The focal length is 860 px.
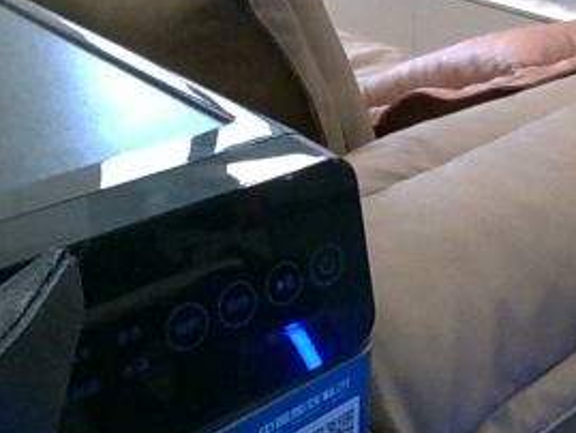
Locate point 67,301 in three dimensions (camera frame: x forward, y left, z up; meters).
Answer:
(0.101, 0.025, -0.009)

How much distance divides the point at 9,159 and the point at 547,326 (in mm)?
363

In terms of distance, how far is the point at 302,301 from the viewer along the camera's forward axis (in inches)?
14.17

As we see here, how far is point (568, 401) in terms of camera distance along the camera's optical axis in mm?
569

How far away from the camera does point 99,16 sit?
2.601 ft

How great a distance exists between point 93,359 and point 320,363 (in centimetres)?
11.2

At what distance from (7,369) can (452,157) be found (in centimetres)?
60.6

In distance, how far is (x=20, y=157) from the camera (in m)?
0.368

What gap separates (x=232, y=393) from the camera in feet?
1.144

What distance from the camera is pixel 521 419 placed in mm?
538

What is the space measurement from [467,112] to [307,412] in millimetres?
448

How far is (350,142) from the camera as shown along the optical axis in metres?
0.764

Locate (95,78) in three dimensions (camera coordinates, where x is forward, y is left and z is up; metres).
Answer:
(0.459, 0.103, 0.074)

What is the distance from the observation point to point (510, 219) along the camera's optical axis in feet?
1.927

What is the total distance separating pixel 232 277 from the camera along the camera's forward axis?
0.333m

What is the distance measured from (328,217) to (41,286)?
26.9 centimetres

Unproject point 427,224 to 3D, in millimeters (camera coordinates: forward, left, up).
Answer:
(555, -91, -4)
